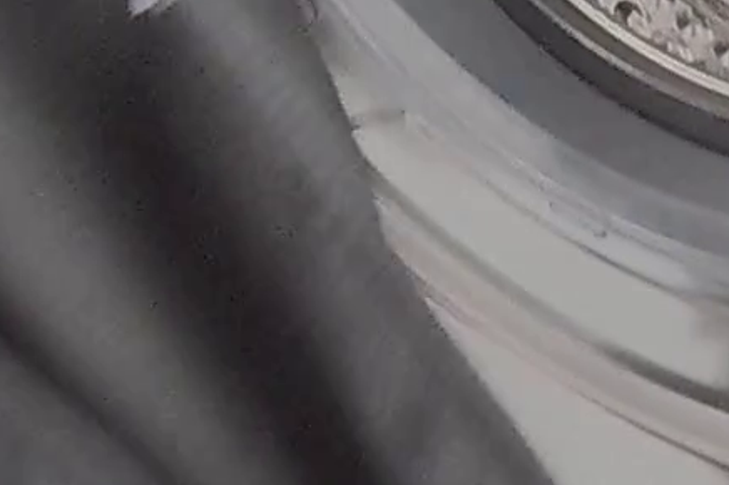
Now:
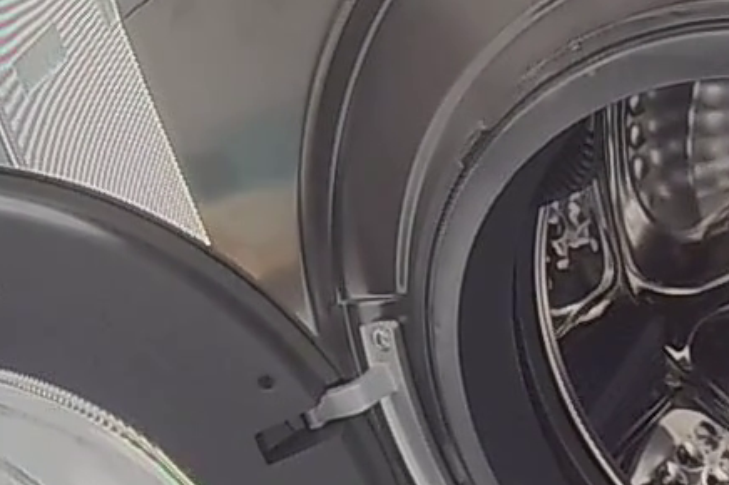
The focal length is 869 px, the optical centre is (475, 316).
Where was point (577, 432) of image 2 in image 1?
out of view
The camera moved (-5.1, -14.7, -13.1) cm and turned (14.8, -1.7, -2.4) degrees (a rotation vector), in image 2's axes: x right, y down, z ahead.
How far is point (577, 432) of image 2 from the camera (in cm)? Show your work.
In image 1: out of view, so can't triangulate
Depth ≈ 45.2 cm
